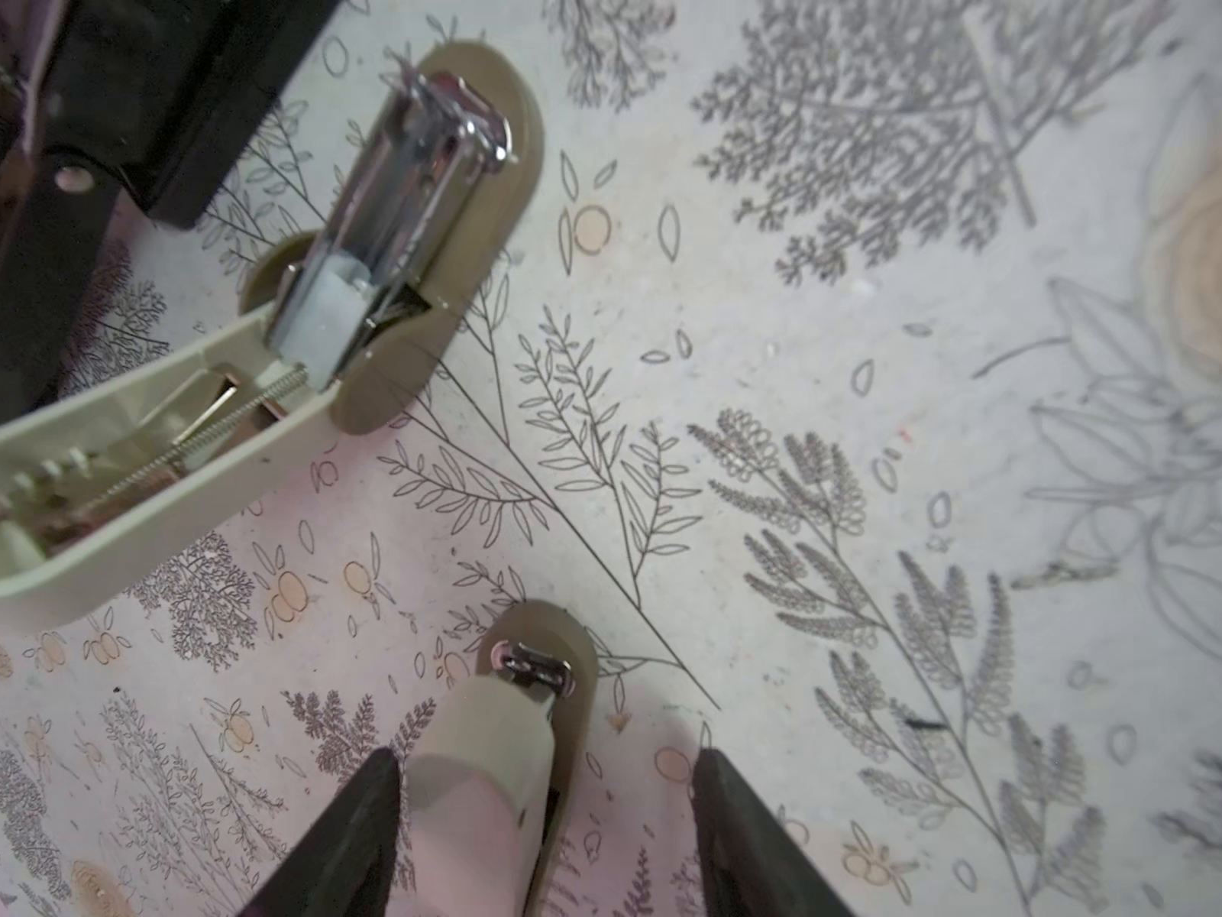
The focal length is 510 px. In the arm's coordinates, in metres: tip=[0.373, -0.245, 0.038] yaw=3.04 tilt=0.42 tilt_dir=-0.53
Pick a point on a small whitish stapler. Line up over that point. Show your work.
Small whitish stapler: at (33, 517)
Going straight down, the gripper lands at: (583, 698)
Offset right in the image: about -0.059 m
Offset up in the image: about 0.051 m
Image right, in the arm's axes = (cos(yaw), sin(yaw)) = (cos(3.04), sin(3.04)) = (-0.995, 0.101)
Image up, in the arm's axes = (-sin(yaw), cos(yaw)) = (-0.101, -0.995)
Move = offset right * image right + offset up * image up = -0.059 * (-0.995, 0.101) + 0.051 * (-0.101, -0.995) = (0.054, -0.057) m
Goal = tip + move = (0.373, -0.245) + (0.054, -0.057) = (0.427, -0.302) m
Length of the move = sqrt(0.054^2 + (-0.057)^2) = 0.079 m
Lined up before moving (within 0.02 m)? 0.079 >= 0.02, so no
